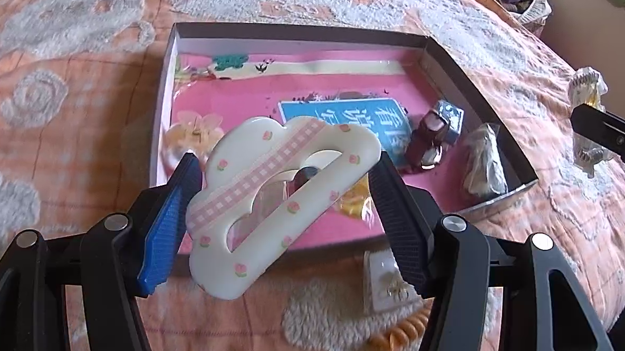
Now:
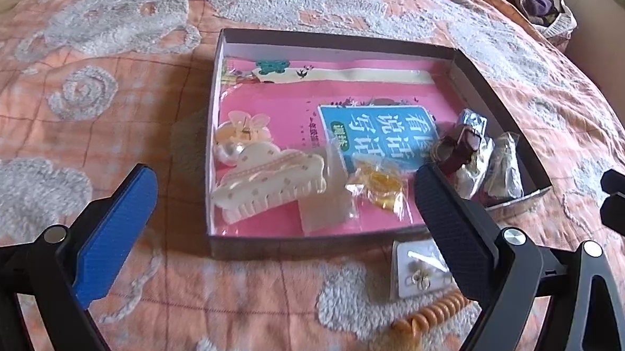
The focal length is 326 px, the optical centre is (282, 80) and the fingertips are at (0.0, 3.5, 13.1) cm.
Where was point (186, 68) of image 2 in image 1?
[139, 67]
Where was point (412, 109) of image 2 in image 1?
[382, 102]
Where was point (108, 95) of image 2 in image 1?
[58, 99]
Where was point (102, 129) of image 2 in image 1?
[52, 136]
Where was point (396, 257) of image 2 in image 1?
[368, 269]
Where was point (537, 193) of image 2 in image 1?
[522, 188]
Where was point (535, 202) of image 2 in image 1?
[520, 196]
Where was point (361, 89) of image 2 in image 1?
[326, 83]
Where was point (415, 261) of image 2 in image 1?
[390, 272]
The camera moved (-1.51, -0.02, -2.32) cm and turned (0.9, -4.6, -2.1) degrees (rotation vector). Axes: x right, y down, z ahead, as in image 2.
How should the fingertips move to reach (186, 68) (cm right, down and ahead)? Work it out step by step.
In image 1: (139, 67)
Lens distortion: too large to triangulate
Depth ≈ 32.9 cm
Right of the camera ≈ -10.0 cm
Down from the camera ≈ -1.3 cm
From the fingertips = (right, down, depth) - fingertips = (-10.0, -1.3, 32.9) - (0.0, 3.5, 13.1) = (-10.0, -4.8, 19.8) cm
Between the fingers? no
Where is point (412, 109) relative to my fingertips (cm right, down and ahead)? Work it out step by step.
In image 1: (382, 102)
Lens distortion: small
With the camera's turn undone = (382, 102) rotated by (-0.9, 4.6, 2.1) degrees = (411, 112)
Shift in y = 112 - 109 = 3 px, too small to triangulate
Depth ≈ 32.6 cm
Right of the camera ≈ 13.8 cm
Down from the camera ≈ 3.0 cm
From the fingertips = (right, down, depth) - fingertips = (13.8, 3.0, 32.6) - (0.0, 3.5, 13.1) = (13.8, -0.5, 19.5) cm
Between the fingers? no
